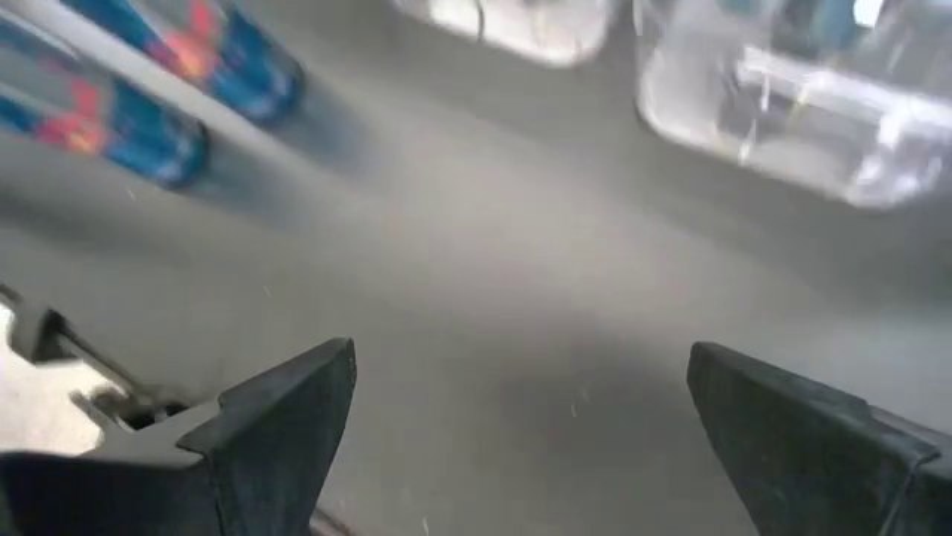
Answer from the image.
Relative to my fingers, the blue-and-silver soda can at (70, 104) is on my left.
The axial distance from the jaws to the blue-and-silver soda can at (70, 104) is 154 mm.
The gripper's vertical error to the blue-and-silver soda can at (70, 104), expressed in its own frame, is 50 mm up.
